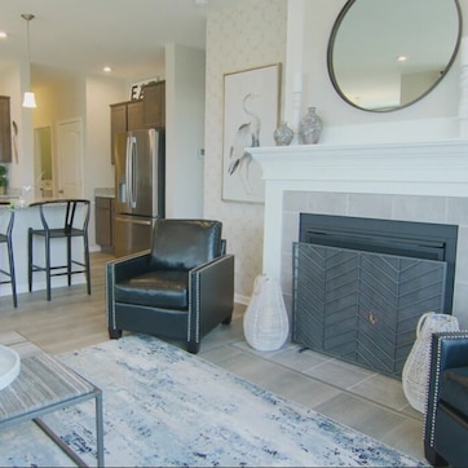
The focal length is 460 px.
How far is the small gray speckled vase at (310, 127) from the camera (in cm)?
309.6
